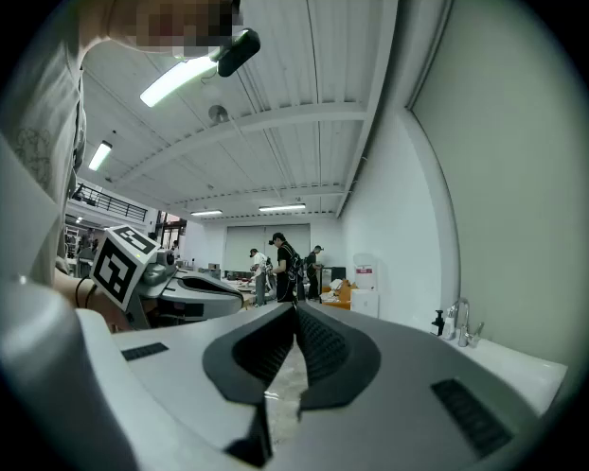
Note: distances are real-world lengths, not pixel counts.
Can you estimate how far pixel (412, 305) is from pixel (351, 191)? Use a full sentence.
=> The straight-line distance between pixel (351, 191) and pixel (412, 305) is 8.3 feet.
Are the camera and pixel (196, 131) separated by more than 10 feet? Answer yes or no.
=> No.
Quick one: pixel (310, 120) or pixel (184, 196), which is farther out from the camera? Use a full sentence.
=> Of pixel (184, 196) and pixel (310, 120), the one sitting further away is pixel (184, 196).
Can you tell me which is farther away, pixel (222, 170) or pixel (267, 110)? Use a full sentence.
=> As for pixel (222, 170) and pixel (267, 110), the farther away is pixel (222, 170).
